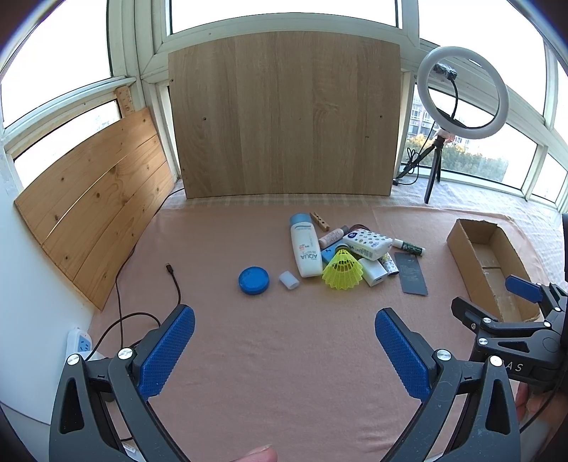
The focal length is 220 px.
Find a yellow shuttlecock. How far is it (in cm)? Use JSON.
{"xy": [344, 272], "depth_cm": 32.6}
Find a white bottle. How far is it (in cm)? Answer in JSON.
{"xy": [304, 238], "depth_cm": 38.7}
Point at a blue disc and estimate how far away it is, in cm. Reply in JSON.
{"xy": [253, 279], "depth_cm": 34.5}
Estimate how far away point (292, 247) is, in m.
0.409
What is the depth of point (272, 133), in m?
0.455
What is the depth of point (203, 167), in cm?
50.2
